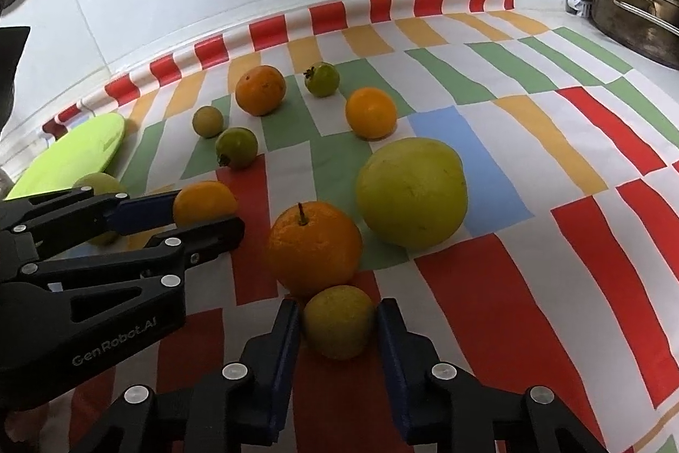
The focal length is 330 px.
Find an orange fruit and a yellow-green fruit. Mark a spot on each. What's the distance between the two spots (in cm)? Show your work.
Orange fruit: at (313, 245), depth ≈ 12.5 cm
Yellow-green fruit: at (340, 314), depth ≈ 11.3 cm
Gap across the image ≈ 2.5 cm
Depth gap = 12.5 - 11.3 = 1.2 cm
Straight-line distance = √(gap across the image² + depth gap²) = √(2.5² + 1.2²) = 2.8 cm
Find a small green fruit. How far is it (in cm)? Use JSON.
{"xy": [322, 77], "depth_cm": 24.5}
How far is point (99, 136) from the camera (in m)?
0.293
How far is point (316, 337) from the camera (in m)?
0.113
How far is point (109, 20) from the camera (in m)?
0.295
